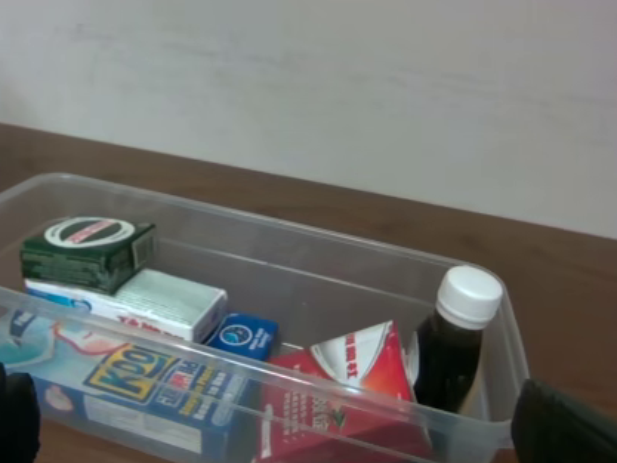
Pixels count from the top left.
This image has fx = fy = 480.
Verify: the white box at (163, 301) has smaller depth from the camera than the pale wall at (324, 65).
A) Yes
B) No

A) Yes

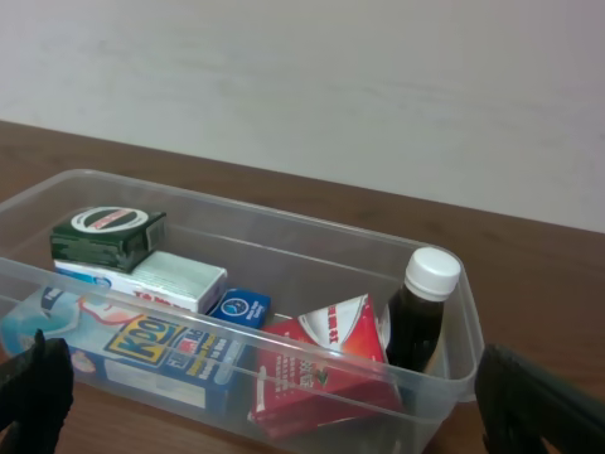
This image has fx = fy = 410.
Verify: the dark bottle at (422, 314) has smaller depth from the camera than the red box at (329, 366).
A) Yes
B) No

B) No

